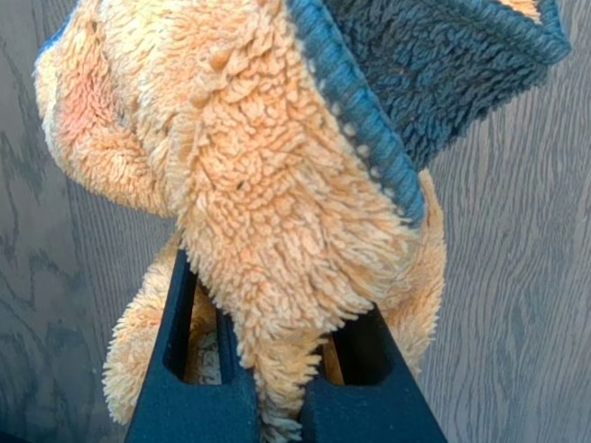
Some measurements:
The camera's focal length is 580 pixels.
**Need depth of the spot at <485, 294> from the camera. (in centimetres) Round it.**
Roughly 51 cm.

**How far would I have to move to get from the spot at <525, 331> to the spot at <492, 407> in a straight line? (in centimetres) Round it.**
Roughly 8 cm.

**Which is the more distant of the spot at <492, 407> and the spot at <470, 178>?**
The spot at <492, 407>.

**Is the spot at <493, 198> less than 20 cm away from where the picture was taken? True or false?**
False.

